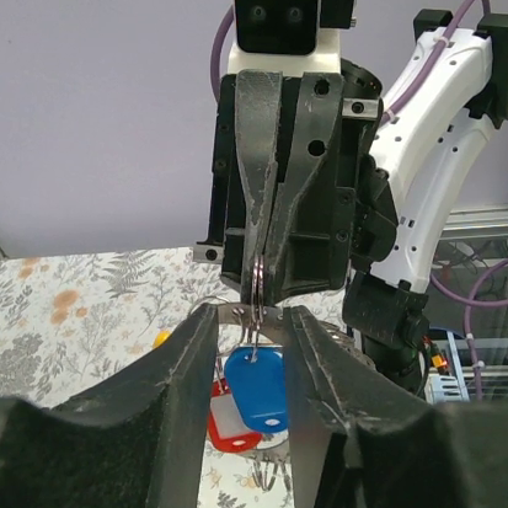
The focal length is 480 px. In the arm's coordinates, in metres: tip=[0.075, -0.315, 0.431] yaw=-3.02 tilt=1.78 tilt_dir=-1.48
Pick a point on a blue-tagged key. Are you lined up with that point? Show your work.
Blue-tagged key: at (257, 384)
Spot straight below the gripper: (255, 353)
Gap right in the picture ~ -0.001 m
Gap up in the picture ~ -0.005 m
Picture right, in the arm's axes = (cos(yaw), sin(yaw)) = (cos(-3.02), sin(-3.02)) = (-0.993, -0.121)
Picture up, in the arm's axes = (-sin(yaw), cos(yaw)) = (0.121, -0.993)
Move = gap right * picture right + gap up * picture up = -0.001 * (-0.993, -0.121) + (-0.005) * (0.121, -0.993) = (0.000, 0.005) m
New position = tip + move = (0.075, -0.315) + (0.000, 0.005) = (0.075, -0.310) m
Distance to move = sqrt(0.000**2 + 0.005**2) = 0.005 m
Lined up (within 0.02 m)? 0.005 < 0.02, so yes
